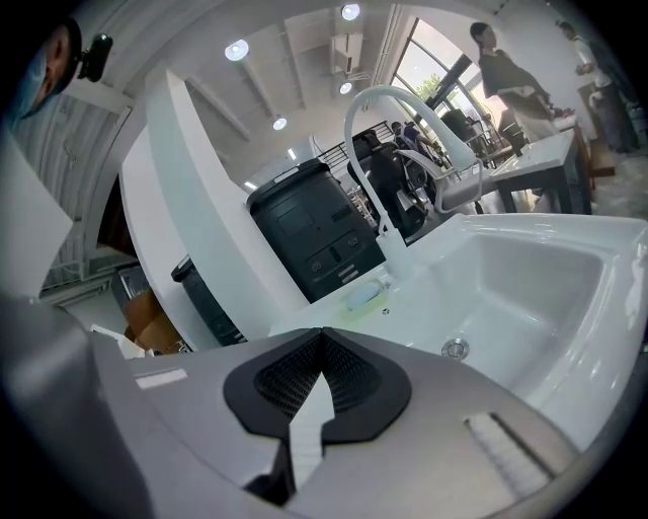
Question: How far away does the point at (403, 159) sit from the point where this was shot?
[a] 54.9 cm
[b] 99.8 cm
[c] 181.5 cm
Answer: b

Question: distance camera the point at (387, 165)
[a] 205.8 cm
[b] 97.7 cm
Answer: b

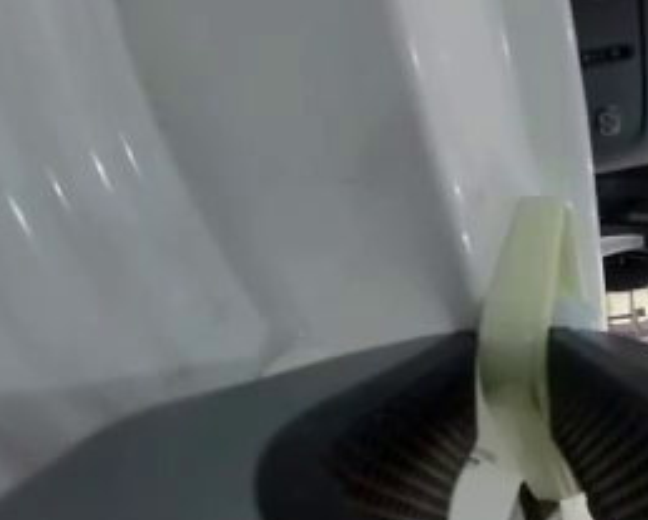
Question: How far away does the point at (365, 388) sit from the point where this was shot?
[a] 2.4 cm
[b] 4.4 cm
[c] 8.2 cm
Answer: c

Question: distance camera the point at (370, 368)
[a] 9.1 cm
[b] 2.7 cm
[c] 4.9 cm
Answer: a

